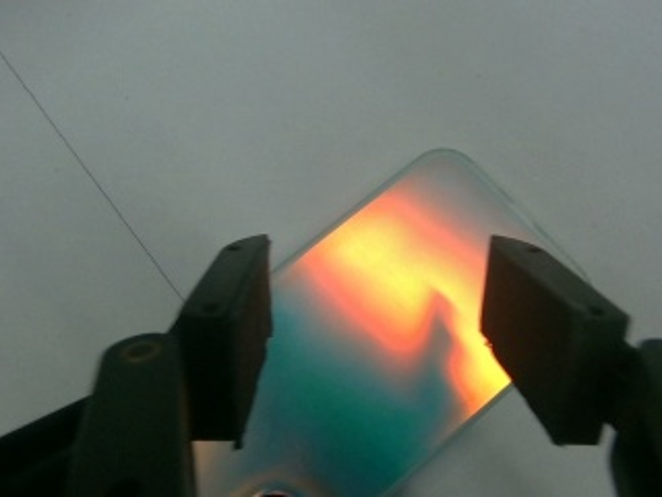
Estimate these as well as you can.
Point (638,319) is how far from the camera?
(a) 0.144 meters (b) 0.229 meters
(a) 0.144 meters
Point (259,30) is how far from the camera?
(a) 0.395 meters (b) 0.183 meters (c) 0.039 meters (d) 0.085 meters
(b) 0.183 meters
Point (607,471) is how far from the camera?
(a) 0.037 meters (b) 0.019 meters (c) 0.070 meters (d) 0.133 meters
(d) 0.133 meters
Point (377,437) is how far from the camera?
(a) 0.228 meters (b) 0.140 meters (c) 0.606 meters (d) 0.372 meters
(b) 0.140 meters
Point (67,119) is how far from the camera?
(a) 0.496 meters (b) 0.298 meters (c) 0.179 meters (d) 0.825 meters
(c) 0.179 meters
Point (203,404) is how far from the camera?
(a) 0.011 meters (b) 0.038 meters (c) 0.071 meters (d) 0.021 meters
(c) 0.071 meters
